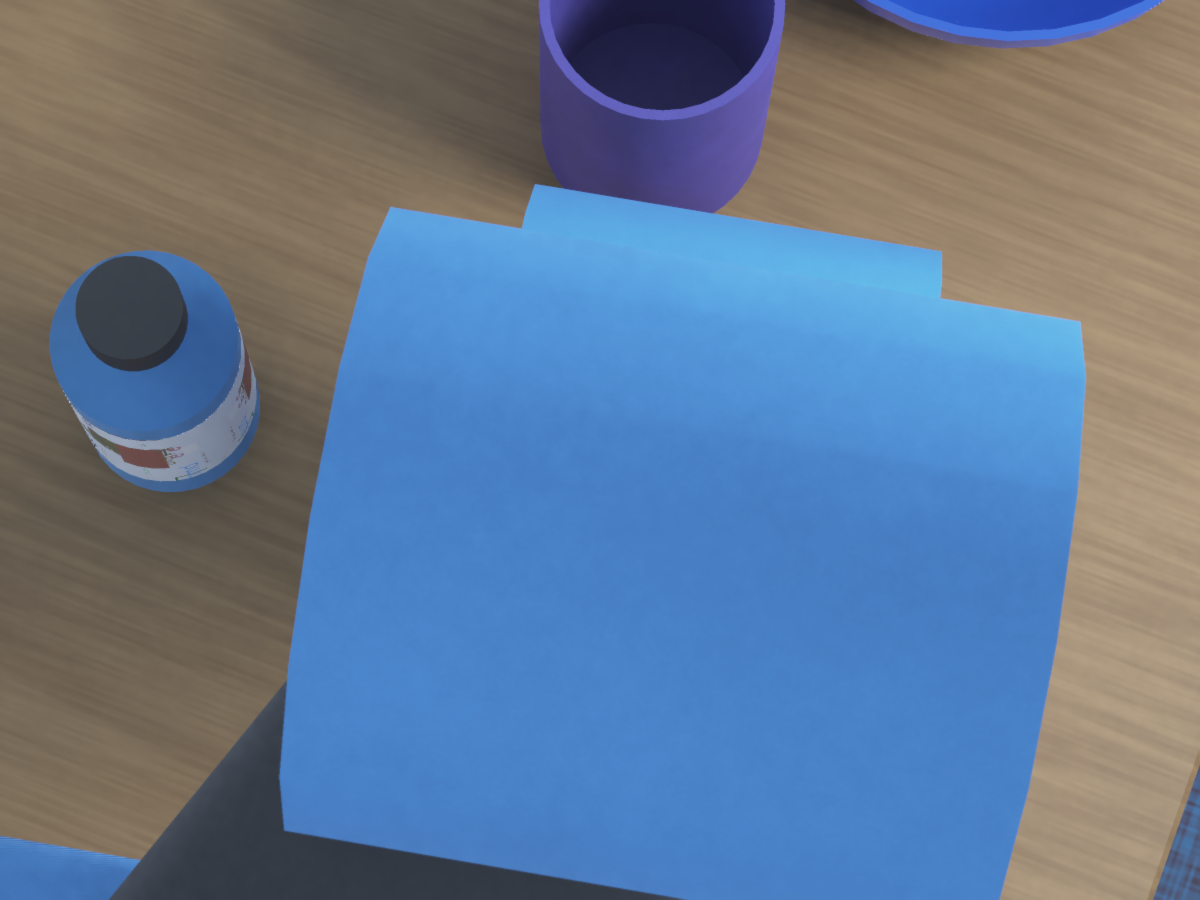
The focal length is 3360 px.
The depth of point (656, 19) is 42.0 inches.
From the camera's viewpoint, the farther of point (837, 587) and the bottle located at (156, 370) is the bottle located at (156, 370).
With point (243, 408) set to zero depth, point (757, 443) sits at -20.9 inches.
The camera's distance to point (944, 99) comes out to 42.1 inches.
